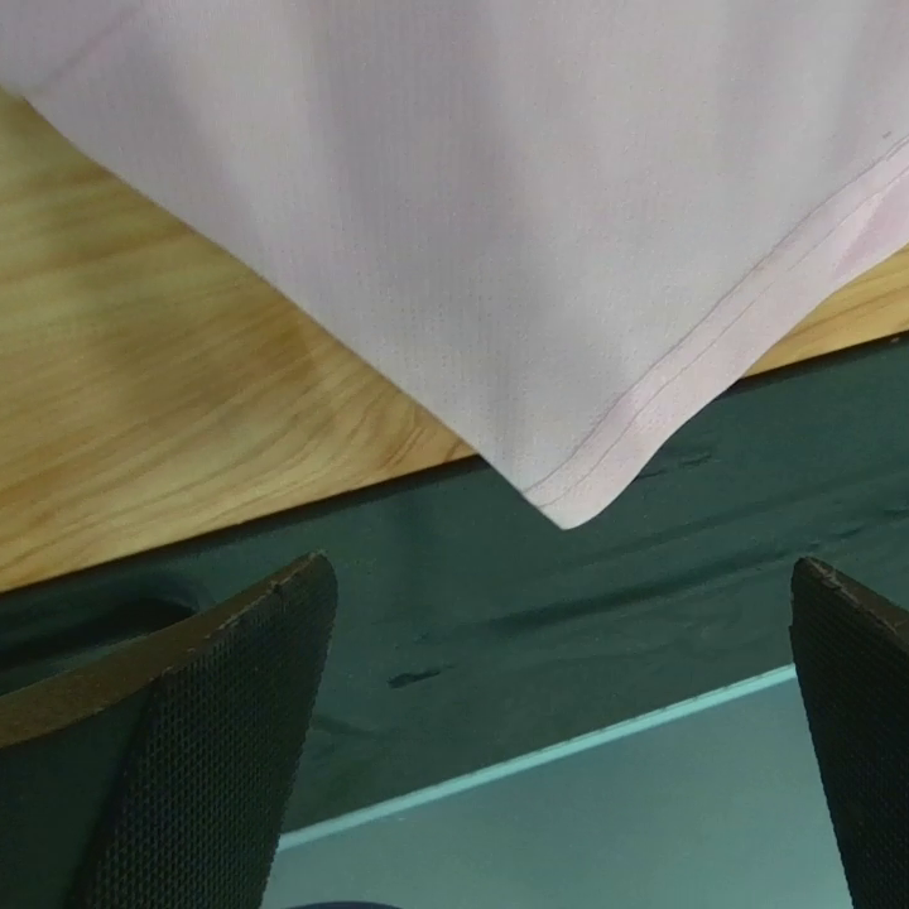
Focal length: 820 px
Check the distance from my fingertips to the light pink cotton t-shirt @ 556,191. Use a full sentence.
The Euclidean distance from the gripper fingertips to the light pink cotton t-shirt @ 556,191 is 6.8 centimetres.
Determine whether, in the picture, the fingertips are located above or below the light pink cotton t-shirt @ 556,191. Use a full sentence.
In the picture, the fingertips are below the light pink cotton t-shirt @ 556,191.
